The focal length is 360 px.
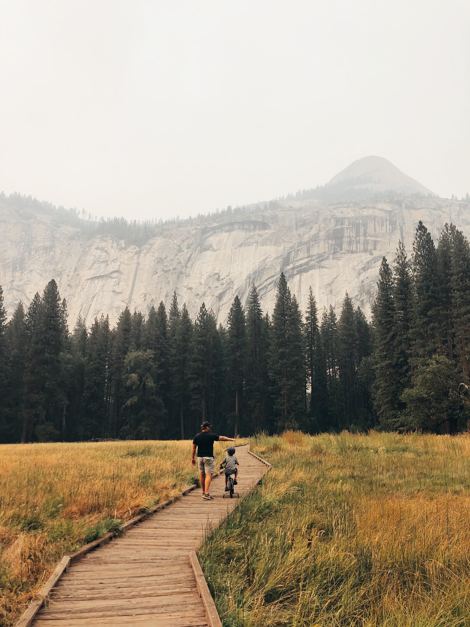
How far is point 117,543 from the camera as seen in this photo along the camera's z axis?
6434 millimetres

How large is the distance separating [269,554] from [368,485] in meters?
6.87

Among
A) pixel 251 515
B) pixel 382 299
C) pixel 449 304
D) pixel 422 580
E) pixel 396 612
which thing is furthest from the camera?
pixel 382 299

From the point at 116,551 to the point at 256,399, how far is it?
2156 inches

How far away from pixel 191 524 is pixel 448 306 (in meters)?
43.7

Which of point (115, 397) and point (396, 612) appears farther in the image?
point (115, 397)

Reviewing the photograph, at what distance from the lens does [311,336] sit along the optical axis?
236ft

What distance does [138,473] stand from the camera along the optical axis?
12688mm

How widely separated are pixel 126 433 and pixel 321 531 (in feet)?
179

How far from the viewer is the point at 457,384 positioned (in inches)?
1202

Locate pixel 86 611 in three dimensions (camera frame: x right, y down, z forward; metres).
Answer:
(-1.66, 3.33, 4.04)

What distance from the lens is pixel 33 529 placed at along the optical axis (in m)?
7.18

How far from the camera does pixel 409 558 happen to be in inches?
221

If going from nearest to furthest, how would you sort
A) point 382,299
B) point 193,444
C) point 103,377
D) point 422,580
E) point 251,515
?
point 422,580 < point 251,515 < point 193,444 < point 382,299 < point 103,377

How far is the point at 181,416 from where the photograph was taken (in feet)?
196

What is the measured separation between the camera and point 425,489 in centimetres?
1074

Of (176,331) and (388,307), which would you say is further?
(176,331)

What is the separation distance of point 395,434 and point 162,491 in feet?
65.8

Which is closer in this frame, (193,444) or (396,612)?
(396,612)

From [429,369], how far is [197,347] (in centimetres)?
3779

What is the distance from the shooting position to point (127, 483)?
35.4 ft

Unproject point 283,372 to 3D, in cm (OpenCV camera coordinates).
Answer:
(764, 926, 5700)

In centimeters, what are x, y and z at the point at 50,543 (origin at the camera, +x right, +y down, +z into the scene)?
(-320, 398, 626)
